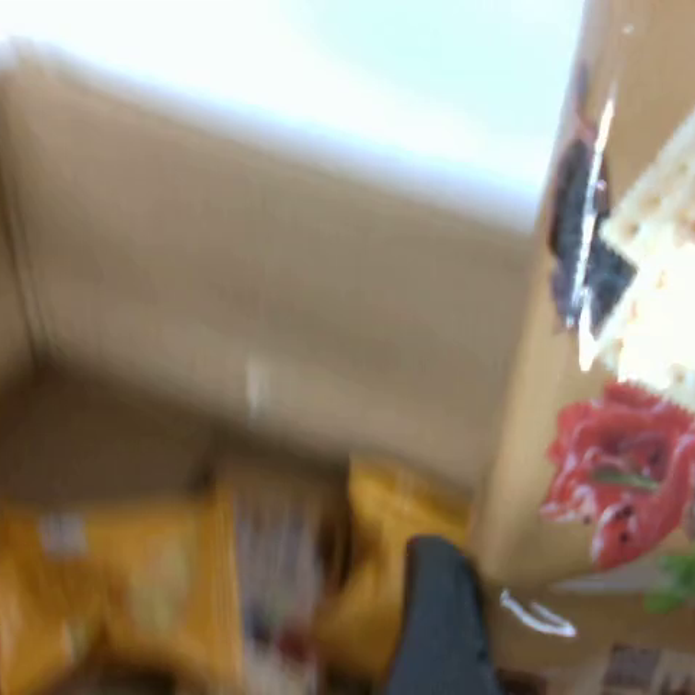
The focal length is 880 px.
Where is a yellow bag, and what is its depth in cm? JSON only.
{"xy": [131, 587], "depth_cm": 32.3}
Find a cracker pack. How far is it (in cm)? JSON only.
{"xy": [626, 485], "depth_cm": 9.8}
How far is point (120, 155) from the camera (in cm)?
27.5
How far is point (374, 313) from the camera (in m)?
0.309
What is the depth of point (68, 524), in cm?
32.9
